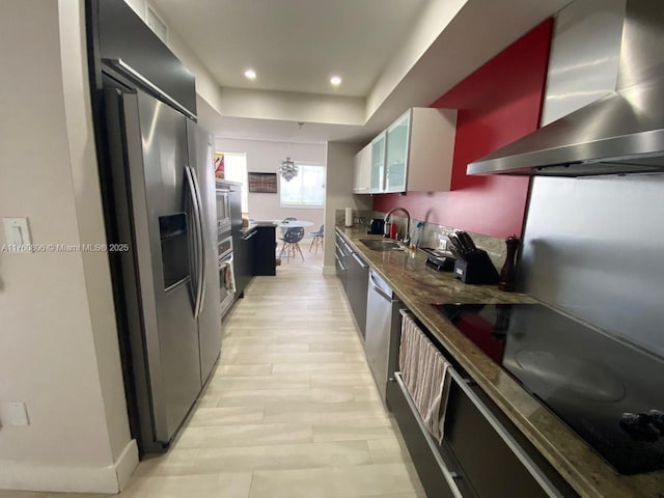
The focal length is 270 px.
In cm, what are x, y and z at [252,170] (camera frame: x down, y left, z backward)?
(-218, 221, -749)

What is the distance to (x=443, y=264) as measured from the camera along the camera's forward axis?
6.44 feet

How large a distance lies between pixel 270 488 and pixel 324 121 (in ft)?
11.7

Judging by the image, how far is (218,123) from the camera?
3.71m

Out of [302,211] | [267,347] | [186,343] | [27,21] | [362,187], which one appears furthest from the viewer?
[302,211]

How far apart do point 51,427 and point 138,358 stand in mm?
434

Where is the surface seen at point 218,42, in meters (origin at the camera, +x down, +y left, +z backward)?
(-1.80, 0.99, -2.34)

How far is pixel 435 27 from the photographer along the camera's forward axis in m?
1.61

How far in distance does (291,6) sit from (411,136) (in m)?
1.28

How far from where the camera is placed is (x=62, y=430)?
49.0 inches

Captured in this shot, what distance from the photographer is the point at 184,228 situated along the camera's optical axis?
1.60 metres

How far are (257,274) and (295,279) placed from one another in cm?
70

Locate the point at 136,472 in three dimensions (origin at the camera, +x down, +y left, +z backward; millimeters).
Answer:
(1159, 1013, -1396)

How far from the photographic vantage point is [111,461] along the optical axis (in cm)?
128

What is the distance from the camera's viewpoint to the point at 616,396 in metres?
0.74

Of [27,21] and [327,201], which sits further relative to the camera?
[327,201]

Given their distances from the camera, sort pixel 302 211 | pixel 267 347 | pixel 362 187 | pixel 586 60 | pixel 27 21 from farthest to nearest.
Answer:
1. pixel 302 211
2. pixel 362 187
3. pixel 267 347
4. pixel 586 60
5. pixel 27 21

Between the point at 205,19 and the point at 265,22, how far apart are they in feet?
1.45

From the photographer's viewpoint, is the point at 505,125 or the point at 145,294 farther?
the point at 505,125

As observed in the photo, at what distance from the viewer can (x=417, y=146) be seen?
2291 mm

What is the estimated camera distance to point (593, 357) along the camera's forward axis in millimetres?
941

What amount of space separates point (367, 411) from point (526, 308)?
1.19 metres

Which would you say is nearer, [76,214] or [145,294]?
[76,214]
